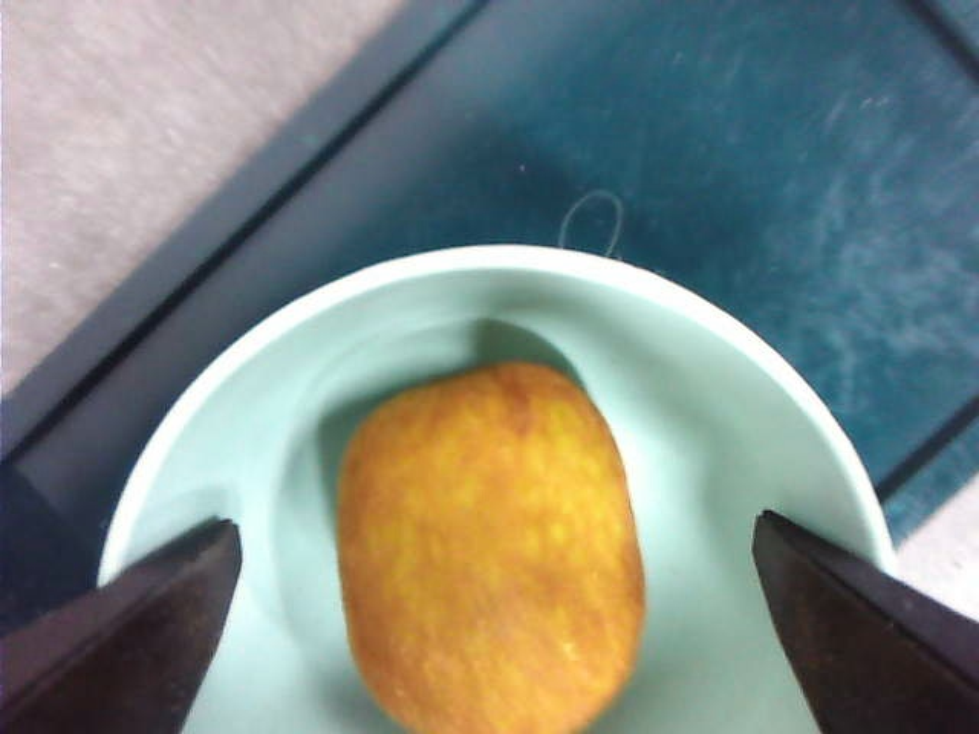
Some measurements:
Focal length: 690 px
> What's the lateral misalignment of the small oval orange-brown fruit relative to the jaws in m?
0.002 m to the left
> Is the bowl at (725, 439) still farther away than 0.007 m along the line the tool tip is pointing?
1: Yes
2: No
1: Yes
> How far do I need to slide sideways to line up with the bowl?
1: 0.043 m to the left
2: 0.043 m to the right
2: 0.043 m to the right
